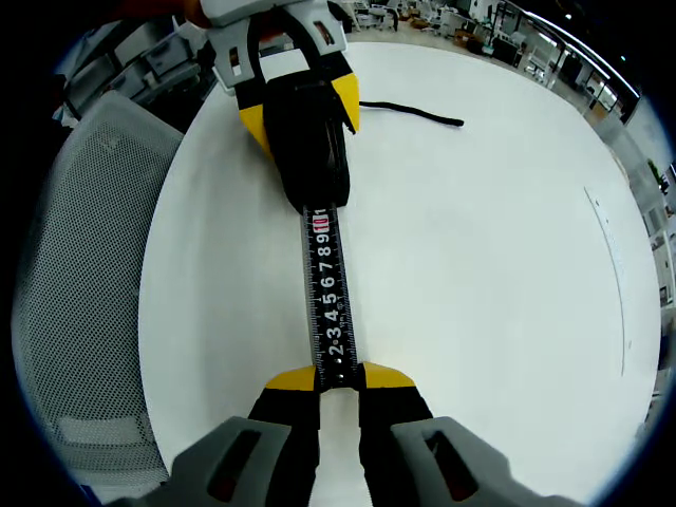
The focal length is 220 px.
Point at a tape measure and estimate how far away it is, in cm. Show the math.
Position in the image: (330, 314)
Edge pixels: (307, 300), (348, 294)
Size in pixels = sqrt((348 - 307)^2 + (300 - 294)^2) = 41 px
True size ≈ 2.3 cm
Distance = focal length * true size / size in pixels = 220 * 2.3 / 41 = 12.3 cm
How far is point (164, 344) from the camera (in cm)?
13.1
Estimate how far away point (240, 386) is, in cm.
12.2
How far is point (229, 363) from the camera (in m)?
0.127
